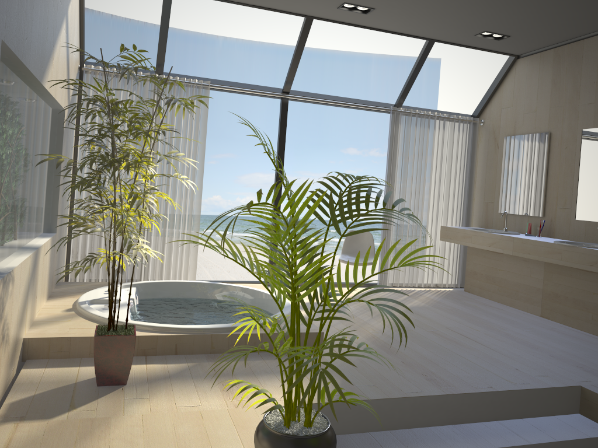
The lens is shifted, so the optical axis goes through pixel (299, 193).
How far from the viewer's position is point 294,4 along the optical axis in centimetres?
471

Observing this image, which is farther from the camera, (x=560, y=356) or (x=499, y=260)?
(x=499, y=260)

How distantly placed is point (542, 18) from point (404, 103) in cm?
1183

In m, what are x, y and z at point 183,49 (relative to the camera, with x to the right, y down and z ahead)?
(-3.42, -4.23, 15.26)

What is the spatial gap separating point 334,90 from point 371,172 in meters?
2.85

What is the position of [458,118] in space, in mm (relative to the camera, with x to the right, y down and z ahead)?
(1906, -898, 6190)

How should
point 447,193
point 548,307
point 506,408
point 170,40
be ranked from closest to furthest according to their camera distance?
point 506,408, point 548,307, point 447,193, point 170,40

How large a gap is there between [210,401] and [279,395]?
14.3 inches

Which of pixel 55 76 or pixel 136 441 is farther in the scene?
pixel 55 76

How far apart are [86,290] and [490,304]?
400cm

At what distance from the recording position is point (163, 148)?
5.11 m

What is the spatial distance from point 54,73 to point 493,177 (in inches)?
187

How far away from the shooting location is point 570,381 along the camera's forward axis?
323 centimetres

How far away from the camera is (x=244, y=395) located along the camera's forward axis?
190 cm

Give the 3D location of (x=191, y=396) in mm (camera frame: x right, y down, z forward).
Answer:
(-539, 1018, 2585)

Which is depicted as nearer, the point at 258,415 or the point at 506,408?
the point at 258,415

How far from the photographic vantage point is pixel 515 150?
18.8ft

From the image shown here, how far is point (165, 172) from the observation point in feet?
17.0

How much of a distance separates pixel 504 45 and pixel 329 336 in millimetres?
3658

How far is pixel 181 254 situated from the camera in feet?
17.1

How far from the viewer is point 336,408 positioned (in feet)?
8.68

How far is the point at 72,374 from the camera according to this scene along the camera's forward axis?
2.75m

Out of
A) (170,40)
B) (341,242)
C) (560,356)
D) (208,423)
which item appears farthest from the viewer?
(341,242)
